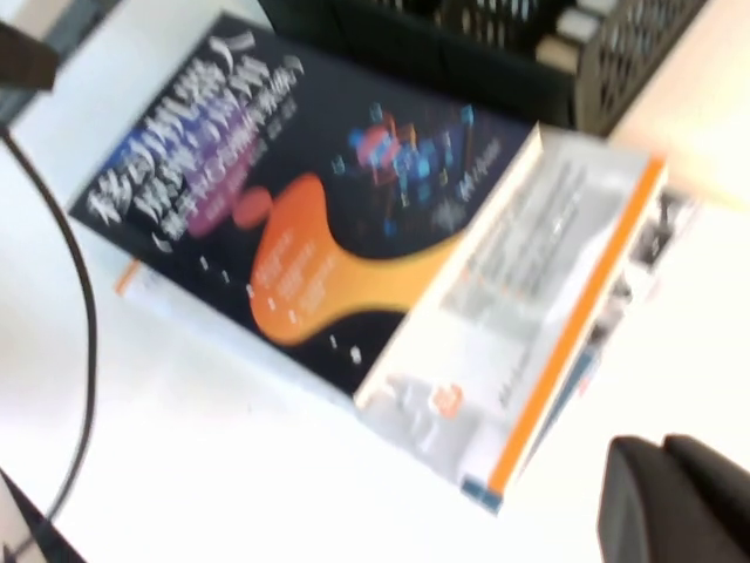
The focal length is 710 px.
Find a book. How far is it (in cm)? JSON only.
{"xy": [391, 231], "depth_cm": 36.7}
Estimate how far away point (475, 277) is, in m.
0.36
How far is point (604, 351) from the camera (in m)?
0.35
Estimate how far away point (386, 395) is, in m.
0.36
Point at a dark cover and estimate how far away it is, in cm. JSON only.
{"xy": [298, 187], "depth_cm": 39.4}
